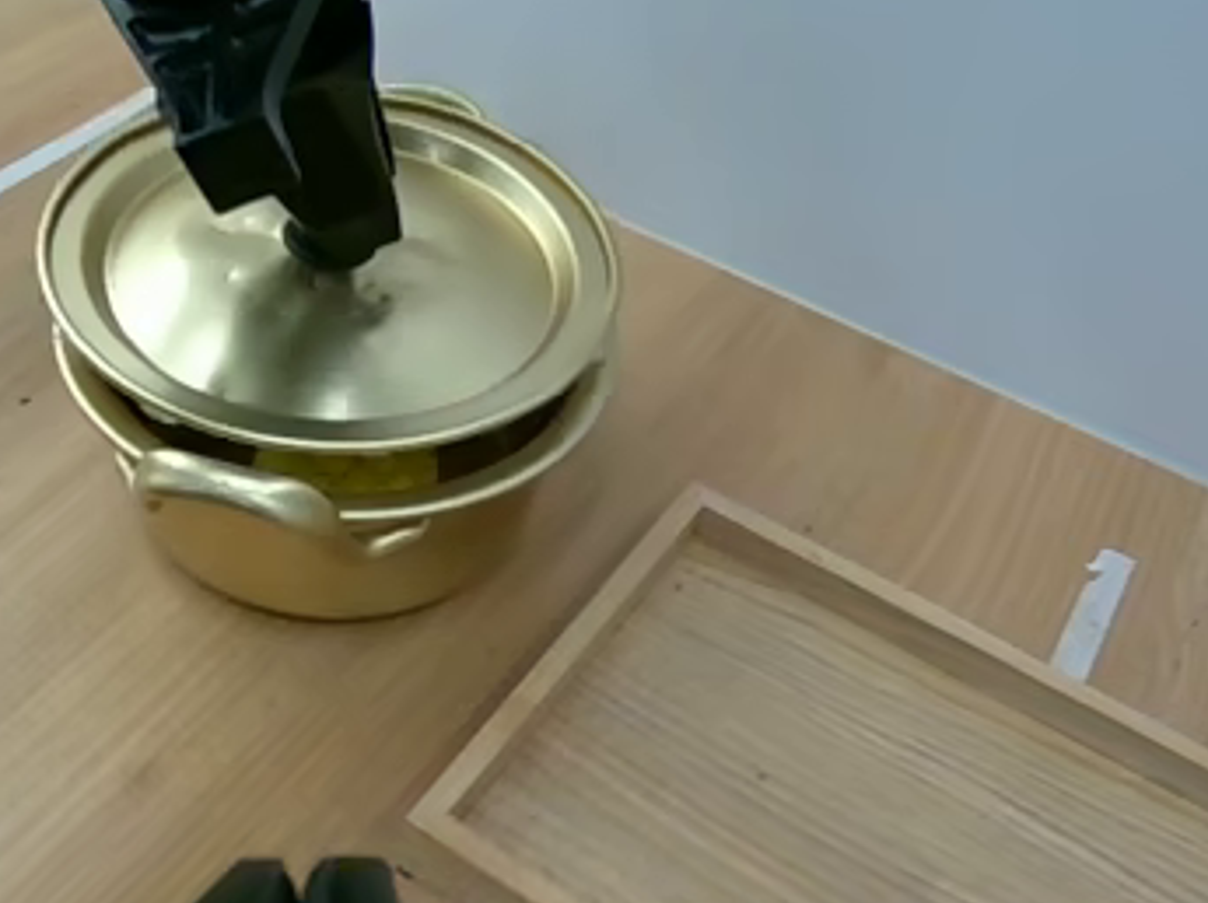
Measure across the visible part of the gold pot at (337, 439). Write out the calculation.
Real span ≈ 15.2 cm
Edges: (70, 386), (609, 329)
Span in the image = √((609 − 70)² + (386 − 329)²) = 542 px
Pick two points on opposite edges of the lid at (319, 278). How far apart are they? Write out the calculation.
Real span ≈ 16.6 cm
Edges: (51, 305), (612, 249)
Span in the image = √((612 − 51)² + (305 − 249)²) = 564 px
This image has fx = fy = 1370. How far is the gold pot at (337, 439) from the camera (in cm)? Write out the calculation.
Depth = focal length × real span ÷ span in the image = 1370 × 15.2 ÷ 542 = 38.4 cm
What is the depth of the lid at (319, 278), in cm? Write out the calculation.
Depth = focal length × real span ÷ span in the image = 1370 × 16.6 ÷ 564 = 40.3 cm
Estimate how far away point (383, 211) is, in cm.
37.6
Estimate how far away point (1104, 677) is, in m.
0.435
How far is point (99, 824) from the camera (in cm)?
36.5
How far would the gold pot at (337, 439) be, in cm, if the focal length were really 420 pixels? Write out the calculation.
Depth = focal length × real span ÷ span in the image = 420 × 15.2 ÷ 542 = 11.8 cm
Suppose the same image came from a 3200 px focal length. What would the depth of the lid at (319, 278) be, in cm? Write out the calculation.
Depth = focal length × real span ÷ span in the image = 3200 × 16.6 ÷ 564 = 94.2 cm
